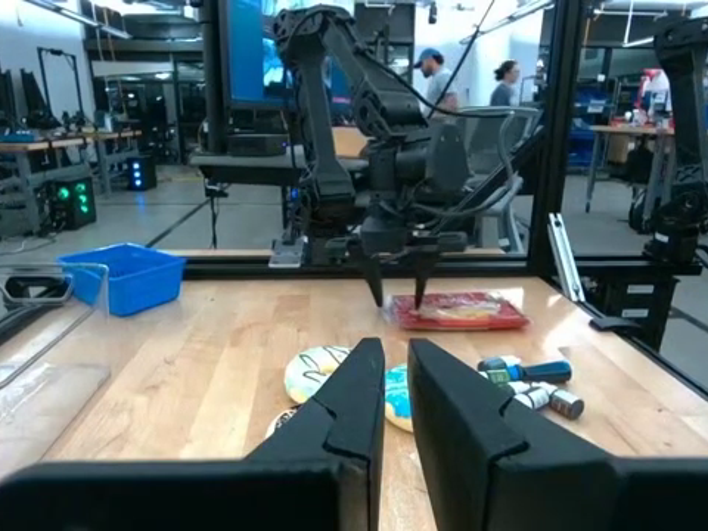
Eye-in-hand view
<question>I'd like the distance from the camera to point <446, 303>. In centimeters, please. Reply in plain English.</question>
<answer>Point <446, 303> sits about 62.4 cm away.</answer>
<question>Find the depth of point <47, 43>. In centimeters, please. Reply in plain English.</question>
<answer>Somewhere near 458.7 cm.</answer>
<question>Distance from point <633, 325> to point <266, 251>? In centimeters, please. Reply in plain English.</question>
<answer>Approximately 57.2 cm.</answer>
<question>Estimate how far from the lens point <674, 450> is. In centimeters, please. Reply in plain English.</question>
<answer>About 36.9 cm from the camera.</answer>
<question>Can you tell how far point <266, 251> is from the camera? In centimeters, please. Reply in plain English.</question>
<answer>84.9 cm or so.</answer>
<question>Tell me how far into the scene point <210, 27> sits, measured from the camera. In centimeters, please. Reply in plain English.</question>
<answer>I'd estimate 108.0 cm.</answer>
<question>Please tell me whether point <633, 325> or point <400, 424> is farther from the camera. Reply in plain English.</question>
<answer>It would be point <633, 325>.</answer>
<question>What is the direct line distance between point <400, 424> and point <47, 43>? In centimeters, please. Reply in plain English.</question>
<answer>About 565.3 cm.</answer>
